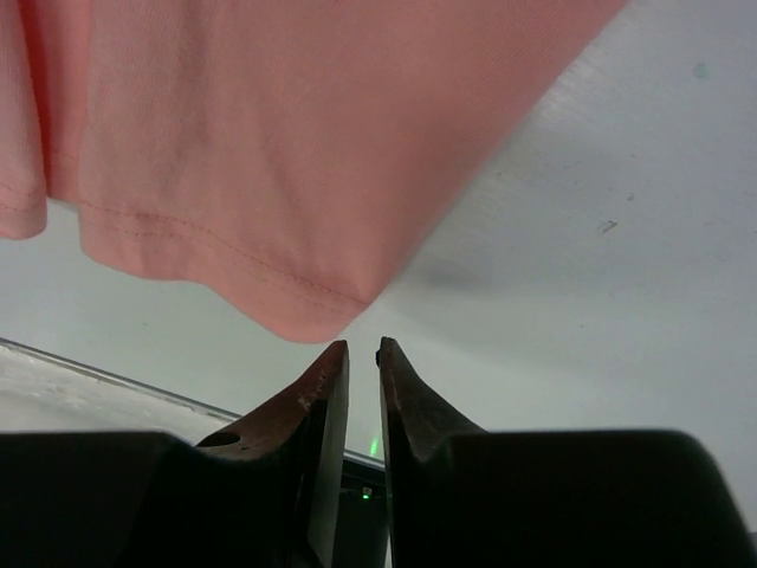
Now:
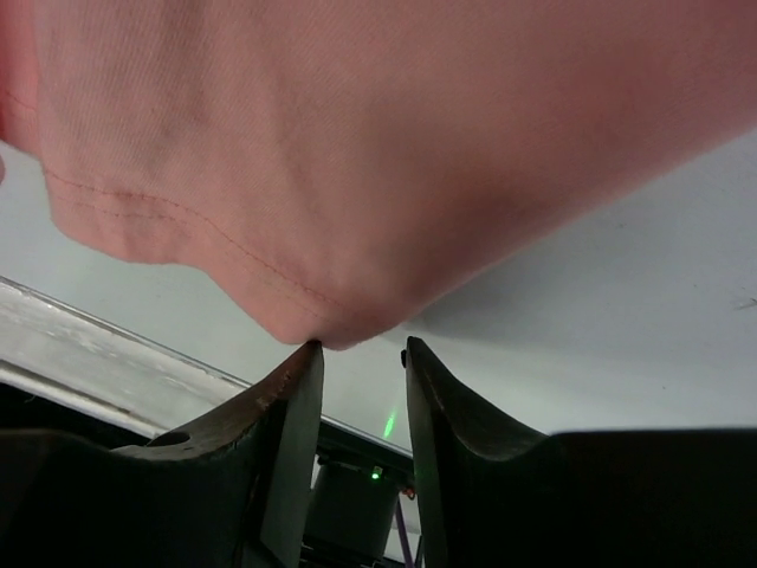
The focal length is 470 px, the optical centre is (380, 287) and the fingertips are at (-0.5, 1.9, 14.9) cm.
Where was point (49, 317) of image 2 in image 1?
[35, 374]
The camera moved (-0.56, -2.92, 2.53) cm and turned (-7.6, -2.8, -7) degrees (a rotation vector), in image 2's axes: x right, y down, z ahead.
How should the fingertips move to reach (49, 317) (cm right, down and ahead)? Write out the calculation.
In image 1: (35, 374)
Lens distortion: small
Corrected for the turn = (35, 374) rotated by (7.6, 2.8, 7) degrees = (68, 270)
Parallax in y = 270 - 317 = -47 px
Pixels from centre = 270 - 287 = -17 px
Depth = (focal length * move down - pixels from centre * move ahead) / parallax = (470 * (-2.92) - (-17) * 2.53) / (-47) = (-1372.4 - (-43.01)) / (-47) = -1329.39 / (-47) = 28.3 cm
Right of the camera ≈ -20.3 cm
Down from the camera ≈ 1.8 cm
Offset = (right, down, depth) - fingertips = (-20.3, 1.8, 28.3) - (-0.5, 1.9, 14.9) = (-19.8, -0.1, 13.4) cm
Is that point where the fingertips would close? no
